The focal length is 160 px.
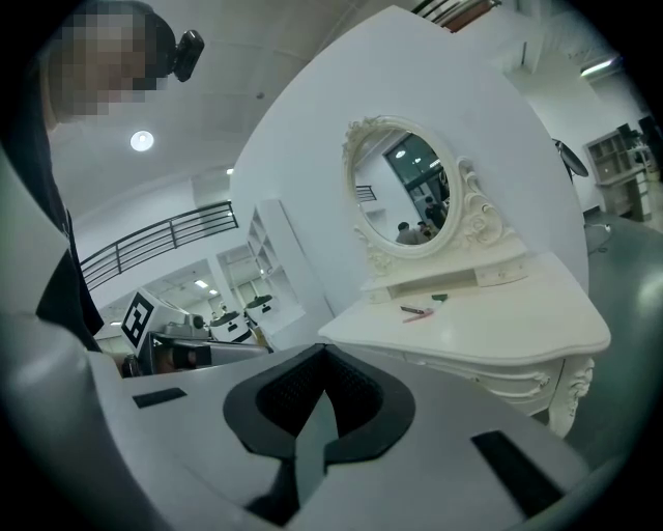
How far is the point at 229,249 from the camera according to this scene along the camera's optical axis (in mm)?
3076

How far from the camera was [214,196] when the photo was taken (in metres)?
3.55

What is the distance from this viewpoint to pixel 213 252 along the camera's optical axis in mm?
2878

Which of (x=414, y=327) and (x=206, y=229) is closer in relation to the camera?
(x=414, y=327)

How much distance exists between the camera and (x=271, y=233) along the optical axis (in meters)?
1.37

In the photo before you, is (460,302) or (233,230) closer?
(460,302)

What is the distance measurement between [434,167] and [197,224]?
4.19 meters

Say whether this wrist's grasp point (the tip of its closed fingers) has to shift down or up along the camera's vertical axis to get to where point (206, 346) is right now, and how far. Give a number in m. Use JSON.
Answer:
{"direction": "down", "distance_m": 0.021}

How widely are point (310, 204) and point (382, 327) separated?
1010mm

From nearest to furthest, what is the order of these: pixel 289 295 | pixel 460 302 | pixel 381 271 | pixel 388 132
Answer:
pixel 460 302
pixel 388 132
pixel 381 271
pixel 289 295

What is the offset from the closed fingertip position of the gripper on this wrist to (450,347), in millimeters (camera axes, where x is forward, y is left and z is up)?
(174, -283, -131)

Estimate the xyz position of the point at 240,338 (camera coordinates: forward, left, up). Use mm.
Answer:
(2077, 1342, -1084)

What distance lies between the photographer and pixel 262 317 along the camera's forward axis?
94.09 inches

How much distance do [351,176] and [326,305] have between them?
1127 mm

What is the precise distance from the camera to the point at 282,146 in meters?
1.17

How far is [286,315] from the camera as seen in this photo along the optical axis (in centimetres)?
159.2

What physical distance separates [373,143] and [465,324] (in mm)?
813

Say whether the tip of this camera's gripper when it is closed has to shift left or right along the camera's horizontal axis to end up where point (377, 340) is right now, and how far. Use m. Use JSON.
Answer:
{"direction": "right", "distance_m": 0.164}

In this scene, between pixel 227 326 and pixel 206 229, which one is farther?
pixel 206 229

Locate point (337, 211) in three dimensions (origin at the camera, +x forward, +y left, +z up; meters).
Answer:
(0.987, -0.052, 0.367)

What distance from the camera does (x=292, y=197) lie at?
1.31 m

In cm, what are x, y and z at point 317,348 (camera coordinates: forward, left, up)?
(10.3, 0.8, -5.8)

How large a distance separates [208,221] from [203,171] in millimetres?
1838

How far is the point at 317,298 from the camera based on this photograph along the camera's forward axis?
1.46 m

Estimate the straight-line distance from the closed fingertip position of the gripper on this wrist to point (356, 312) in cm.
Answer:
74.0

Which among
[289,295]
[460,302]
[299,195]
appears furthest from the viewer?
[289,295]

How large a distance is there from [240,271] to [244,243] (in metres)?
0.95
